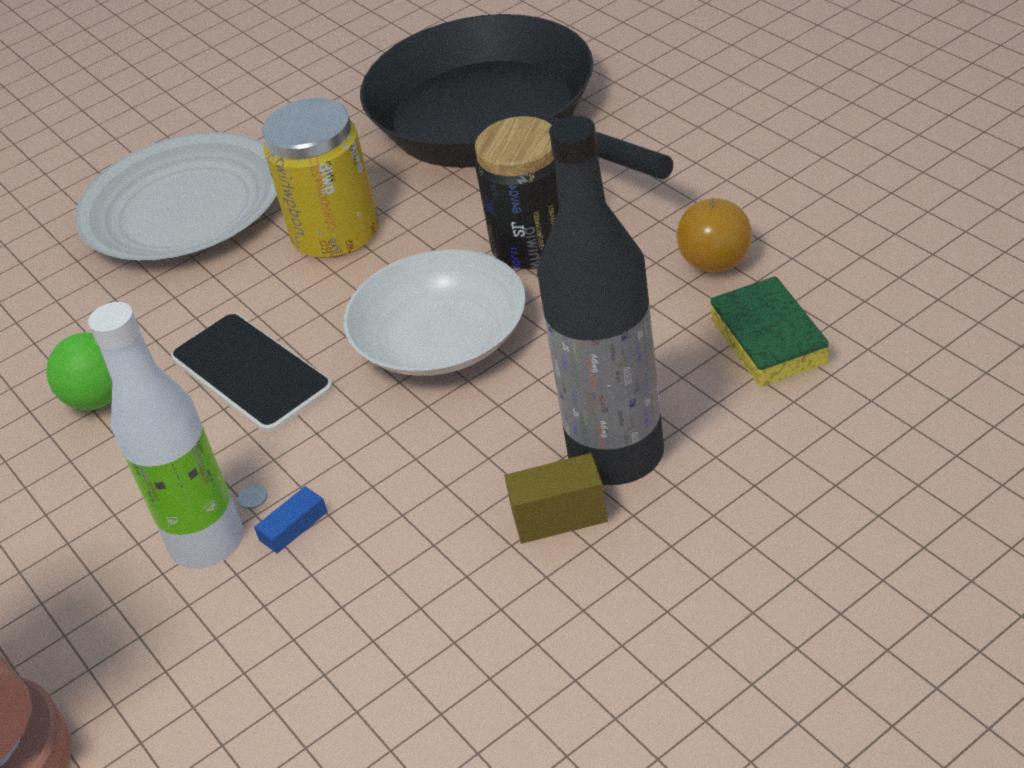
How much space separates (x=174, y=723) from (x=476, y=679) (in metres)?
0.21

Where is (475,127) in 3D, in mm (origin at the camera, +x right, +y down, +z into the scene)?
(-37, -261, 1527)

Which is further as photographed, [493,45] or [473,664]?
[493,45]

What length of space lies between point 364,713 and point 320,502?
0.19 meters

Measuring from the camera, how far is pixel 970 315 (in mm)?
1230

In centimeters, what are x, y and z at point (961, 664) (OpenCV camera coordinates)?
(29.7, 18.5, 99.0)

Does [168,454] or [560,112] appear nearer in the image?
[168,454]

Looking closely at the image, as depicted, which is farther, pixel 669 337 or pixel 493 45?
pixel 493 45

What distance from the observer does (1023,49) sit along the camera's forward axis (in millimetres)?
1496

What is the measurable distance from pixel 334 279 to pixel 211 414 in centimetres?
18.9

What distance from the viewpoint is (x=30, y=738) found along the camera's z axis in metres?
1.01

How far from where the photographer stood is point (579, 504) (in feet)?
3.62

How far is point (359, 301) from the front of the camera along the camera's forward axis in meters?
1.31

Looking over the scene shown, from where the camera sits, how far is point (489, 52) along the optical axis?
161.4cm

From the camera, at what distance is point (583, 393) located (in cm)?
108.7

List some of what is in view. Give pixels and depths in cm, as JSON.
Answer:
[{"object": "jar", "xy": [517, 188], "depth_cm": 128.6}]

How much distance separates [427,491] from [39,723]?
33.2cm

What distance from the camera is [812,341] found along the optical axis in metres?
1.20
